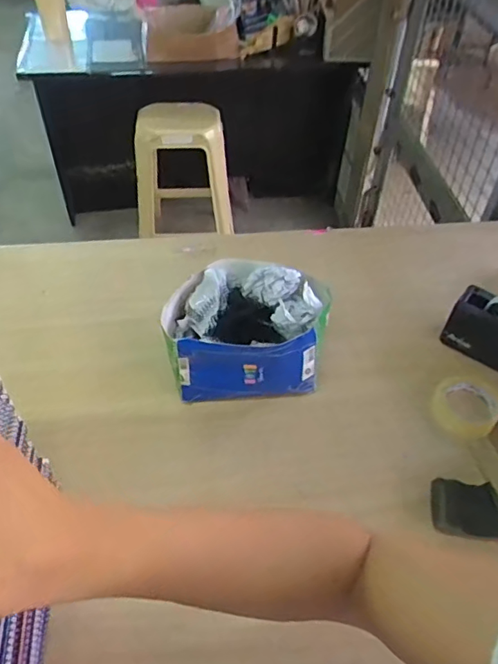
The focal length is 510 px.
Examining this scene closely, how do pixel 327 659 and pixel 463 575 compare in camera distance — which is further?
pixel 463 575

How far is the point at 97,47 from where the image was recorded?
7.801 feet

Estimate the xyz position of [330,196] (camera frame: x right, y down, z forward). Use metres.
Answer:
(0.428, -0.713, 2.680)

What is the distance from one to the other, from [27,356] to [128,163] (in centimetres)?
187.2

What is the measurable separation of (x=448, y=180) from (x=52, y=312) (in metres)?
1.258

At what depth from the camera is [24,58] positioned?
2.212 m

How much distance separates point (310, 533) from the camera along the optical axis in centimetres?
33.6

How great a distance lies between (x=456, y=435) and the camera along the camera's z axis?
841mm

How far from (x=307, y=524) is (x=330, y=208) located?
2548mm

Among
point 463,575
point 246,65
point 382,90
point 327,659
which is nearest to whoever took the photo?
point 327,659

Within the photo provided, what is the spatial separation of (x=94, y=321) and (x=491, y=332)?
2.503ft

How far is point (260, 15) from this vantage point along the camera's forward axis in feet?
7.115

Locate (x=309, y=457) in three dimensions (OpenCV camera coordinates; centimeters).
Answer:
(9.4, 19.5, 79.5)

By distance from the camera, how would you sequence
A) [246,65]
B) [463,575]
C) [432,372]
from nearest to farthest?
[463,575] < [432,372] < [246,65]

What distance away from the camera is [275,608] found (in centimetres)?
32.0

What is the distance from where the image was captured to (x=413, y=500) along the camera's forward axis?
0.752 m

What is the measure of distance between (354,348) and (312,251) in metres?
0.491

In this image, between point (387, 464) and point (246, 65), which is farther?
point (246, 65)

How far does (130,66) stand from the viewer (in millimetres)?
2229

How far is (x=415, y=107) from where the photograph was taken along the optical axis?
183.5 centimetres

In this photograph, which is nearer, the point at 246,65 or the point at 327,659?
the point at 327,659

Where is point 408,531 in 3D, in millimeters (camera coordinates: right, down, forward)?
(231, 289, 738)

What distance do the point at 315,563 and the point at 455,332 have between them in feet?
2.461
